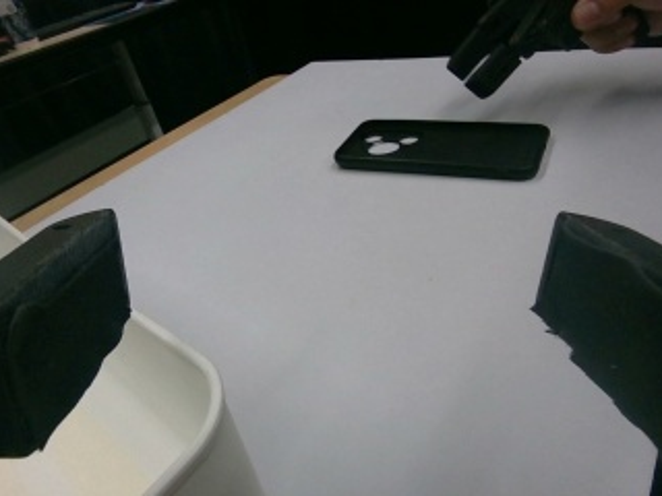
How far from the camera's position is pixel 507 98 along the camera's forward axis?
470 mm

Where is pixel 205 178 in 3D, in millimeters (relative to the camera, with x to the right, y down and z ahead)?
(-127, -70, 447)

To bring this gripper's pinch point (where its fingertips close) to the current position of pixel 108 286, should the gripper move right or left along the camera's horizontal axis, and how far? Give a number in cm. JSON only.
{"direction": "left", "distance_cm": 4.5}

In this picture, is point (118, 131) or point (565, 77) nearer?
point (565, 77)

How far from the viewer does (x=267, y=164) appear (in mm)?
447

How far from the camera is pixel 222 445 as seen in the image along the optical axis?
116mm

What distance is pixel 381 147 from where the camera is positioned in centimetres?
42.1

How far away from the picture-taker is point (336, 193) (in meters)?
0.374

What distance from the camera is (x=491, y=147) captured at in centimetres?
38.2

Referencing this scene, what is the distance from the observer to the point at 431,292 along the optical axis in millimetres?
262

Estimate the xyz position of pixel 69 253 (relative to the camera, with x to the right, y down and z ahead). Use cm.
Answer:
(-4.4, 0.1, 7.2)

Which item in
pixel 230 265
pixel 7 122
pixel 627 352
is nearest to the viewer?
pixel 627 352

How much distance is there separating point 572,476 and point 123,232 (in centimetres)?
36.4

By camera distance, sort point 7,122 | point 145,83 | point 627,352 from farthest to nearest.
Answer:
point 145,83, point 7,122, point 627,352

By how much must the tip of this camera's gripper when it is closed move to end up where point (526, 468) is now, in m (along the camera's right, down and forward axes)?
(0.072, 0.083, 0.064)

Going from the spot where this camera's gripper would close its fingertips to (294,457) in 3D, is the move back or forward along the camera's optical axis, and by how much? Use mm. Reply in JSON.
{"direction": "forward", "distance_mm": 83}

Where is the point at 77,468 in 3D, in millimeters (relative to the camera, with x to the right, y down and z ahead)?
(-120, 105, 204)

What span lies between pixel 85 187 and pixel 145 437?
43.0 centimetres

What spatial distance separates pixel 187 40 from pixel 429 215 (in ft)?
7.813

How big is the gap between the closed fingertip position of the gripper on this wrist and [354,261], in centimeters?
18.6

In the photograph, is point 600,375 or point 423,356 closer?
point 600,375

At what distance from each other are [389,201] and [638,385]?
0.282 metres

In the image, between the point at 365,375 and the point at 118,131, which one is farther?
the point at 118,131

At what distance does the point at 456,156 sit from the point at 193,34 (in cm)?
234.6

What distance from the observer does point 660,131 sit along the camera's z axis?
36.2 centimetres

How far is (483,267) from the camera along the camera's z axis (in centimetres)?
27.1

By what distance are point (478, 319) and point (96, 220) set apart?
0.204 m
